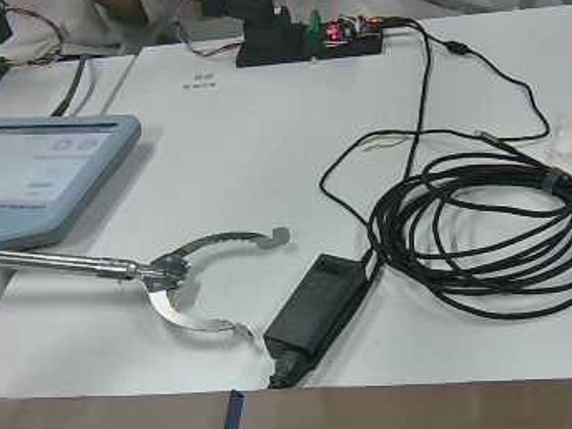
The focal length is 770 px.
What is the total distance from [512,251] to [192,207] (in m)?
0.35

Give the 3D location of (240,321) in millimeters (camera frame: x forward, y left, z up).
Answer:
(695, 41, -96)

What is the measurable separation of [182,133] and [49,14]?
0.62 metres

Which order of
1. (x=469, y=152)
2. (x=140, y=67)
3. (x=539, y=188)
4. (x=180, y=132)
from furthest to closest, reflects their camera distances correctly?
(x=140, y=67), (x=180, y=132), (x=469, y=152), (x=539, y=188)

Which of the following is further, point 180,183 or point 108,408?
point 180,183

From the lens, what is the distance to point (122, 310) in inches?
29.20

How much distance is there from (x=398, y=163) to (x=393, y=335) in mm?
245

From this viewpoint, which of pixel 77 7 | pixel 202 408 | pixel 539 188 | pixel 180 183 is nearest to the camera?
pixel 202 408

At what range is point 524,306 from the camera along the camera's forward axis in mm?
633

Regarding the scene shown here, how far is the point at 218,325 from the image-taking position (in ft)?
2.25

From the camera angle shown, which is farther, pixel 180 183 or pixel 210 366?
pixel 180 183

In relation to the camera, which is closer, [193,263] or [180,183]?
[193,263]

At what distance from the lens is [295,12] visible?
4.038ft

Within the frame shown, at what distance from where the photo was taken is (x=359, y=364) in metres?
0.63

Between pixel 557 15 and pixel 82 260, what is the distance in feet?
2.21

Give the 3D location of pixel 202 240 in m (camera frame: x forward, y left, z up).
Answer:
(0.776, 0.082, -0.026)

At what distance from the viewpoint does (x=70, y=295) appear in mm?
775

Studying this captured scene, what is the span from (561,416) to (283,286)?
12.44 inches

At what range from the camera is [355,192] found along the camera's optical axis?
0.81 meters

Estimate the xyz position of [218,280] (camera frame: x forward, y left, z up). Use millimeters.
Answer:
(745, 63, -63)

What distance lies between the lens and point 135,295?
754mm

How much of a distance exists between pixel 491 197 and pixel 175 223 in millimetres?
326

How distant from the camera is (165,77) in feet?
3.58
